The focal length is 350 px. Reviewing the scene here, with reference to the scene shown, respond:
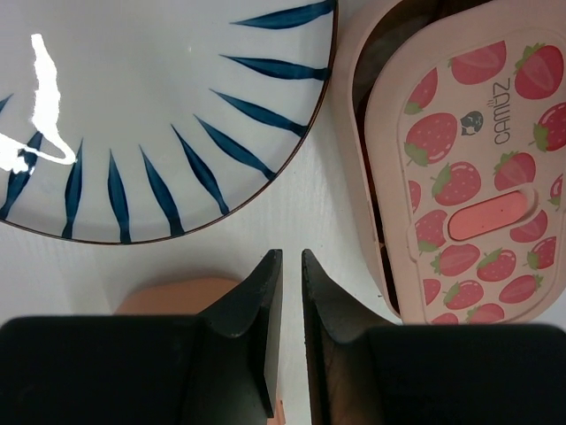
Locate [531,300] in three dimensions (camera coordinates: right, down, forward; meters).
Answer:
(0.151, 0.054, 0.211)

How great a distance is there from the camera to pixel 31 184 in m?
0.168

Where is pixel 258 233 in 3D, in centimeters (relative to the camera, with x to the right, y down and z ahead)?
(-1.8, 1.2, 21.4)

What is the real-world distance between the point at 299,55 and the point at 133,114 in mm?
83

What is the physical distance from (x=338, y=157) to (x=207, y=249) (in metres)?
0.096

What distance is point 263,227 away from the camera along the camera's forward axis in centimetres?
21.2

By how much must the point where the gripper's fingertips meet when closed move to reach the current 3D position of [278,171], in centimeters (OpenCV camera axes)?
(-0.6, -4.1, 3.3)

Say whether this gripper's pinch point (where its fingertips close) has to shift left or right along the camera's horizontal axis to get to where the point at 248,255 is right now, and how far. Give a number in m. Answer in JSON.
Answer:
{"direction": "left", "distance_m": 0.026}

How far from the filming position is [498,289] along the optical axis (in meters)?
0.201

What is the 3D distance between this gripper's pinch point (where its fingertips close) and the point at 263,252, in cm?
7.5

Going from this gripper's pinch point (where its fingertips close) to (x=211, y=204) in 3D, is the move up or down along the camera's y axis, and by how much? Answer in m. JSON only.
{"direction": "up", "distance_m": 0.024}

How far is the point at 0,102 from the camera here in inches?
5.92

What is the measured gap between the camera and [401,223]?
0.548ft

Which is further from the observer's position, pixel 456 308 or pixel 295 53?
pixel 456 308

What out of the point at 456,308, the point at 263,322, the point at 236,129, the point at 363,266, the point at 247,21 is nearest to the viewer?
the point at 263,322

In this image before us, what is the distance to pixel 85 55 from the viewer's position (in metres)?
0.149

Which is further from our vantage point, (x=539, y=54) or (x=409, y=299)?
(x=409, y=299)

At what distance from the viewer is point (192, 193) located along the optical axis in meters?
0.185

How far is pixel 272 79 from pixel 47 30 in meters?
0.096

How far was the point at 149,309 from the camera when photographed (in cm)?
19.6

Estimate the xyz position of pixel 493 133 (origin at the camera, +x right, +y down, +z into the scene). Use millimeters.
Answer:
(92, -35, 152)

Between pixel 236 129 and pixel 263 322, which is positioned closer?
pixel 263 322

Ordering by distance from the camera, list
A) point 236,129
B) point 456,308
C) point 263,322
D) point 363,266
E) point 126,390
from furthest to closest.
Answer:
1. point 363,266
2. point 456,308
3. point 236,129
4. point 263,322
5. point 126,390

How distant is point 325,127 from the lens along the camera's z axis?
189mm

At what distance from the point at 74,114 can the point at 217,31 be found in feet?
0.250

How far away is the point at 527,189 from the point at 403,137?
77mm

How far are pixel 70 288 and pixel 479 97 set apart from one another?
24.3 centimetres
